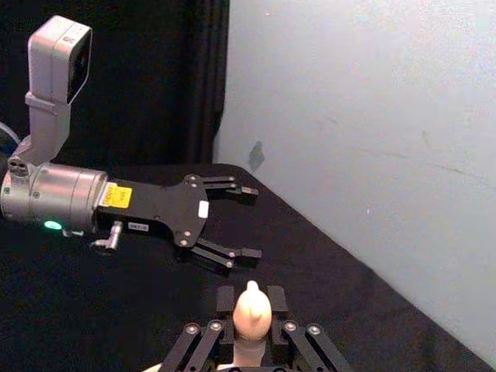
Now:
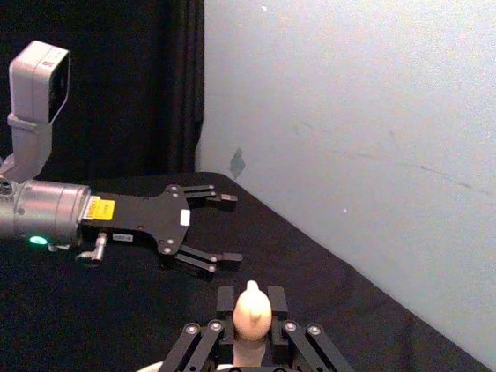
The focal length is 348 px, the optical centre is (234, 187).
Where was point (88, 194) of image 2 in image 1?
[105, 180]
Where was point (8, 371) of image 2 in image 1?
[18, 356]
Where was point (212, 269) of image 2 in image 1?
[230, 264]
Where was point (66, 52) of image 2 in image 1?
[88, 28]
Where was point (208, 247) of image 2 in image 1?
[226, 241]
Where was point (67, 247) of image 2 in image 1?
[81, 233]
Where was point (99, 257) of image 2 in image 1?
[113, 246]
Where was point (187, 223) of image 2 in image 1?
[205, 215]
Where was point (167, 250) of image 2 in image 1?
[184, 243]
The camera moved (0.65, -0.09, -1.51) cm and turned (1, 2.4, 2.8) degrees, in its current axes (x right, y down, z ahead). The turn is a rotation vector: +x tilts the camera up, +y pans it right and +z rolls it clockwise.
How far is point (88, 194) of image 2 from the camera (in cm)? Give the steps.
Same point in image 1: (105, 180)
Lens distortion: small
Corrected for the turn = (105, 180) rotated by (-1, -2.4, -2.8) degrees = (88, 193)
Disparity in y = 193 - 194 = -1 px, too small to triangulate
Depth ≈ 32.6 cm
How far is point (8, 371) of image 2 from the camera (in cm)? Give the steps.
Same point in image 1: (18, 356)
Lens distortion: small
Corrected for the turn = (18, 356) rotated by (-1, -2.4, -2.8) degrees = (4, 379)
Disparity in y = 379 - 371 = 8 px, too small to triangulate
Depth ≈ 30.6 cm
